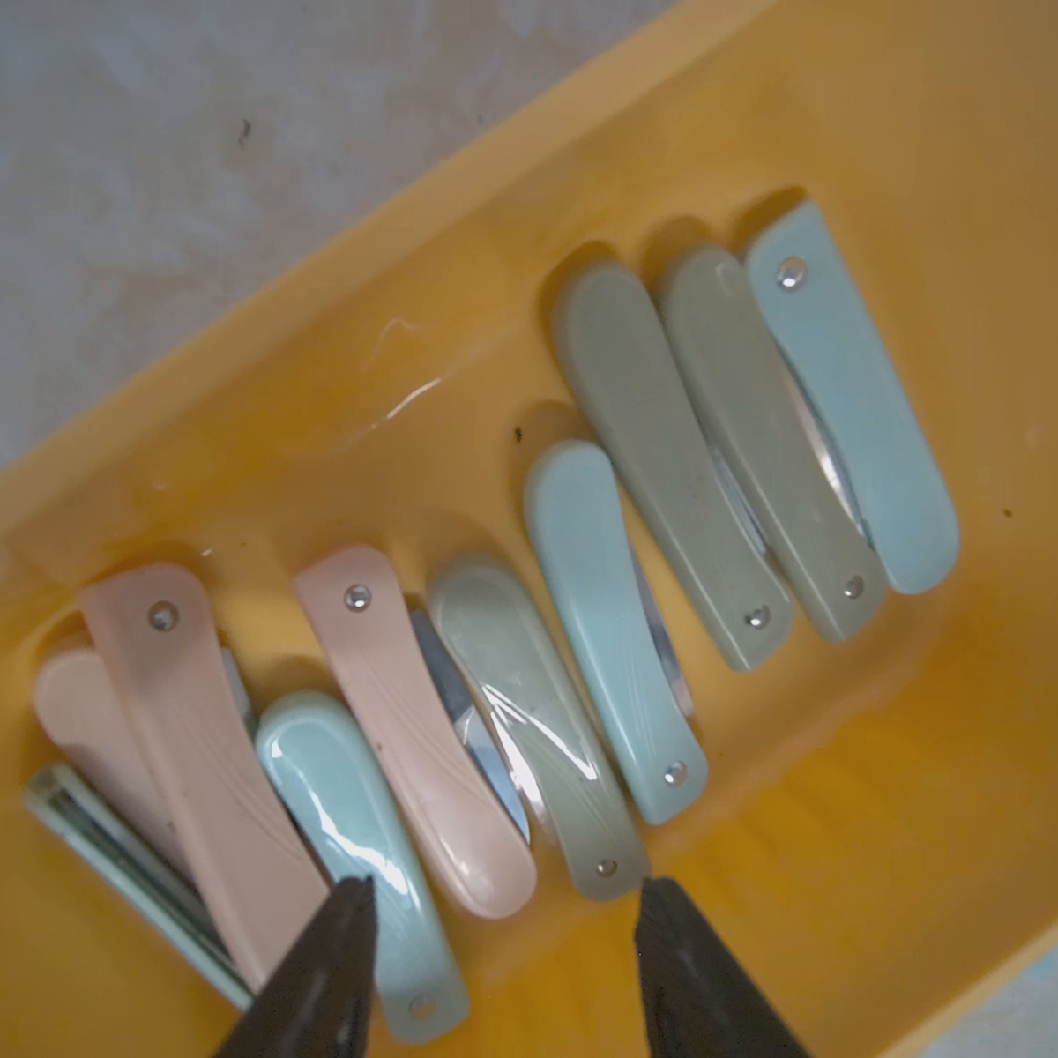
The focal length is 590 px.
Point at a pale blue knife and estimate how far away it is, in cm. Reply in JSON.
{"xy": [356, 844], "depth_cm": 13.5}
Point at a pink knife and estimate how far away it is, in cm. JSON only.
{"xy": [429, 760], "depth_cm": 13.7}
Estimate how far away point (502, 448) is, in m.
0.137
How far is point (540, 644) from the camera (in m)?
0.133
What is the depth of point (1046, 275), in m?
0.107
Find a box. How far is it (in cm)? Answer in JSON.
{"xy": [997, 182], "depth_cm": 10.3}
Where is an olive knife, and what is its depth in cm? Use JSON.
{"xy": [547, 732], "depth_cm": 14.0}
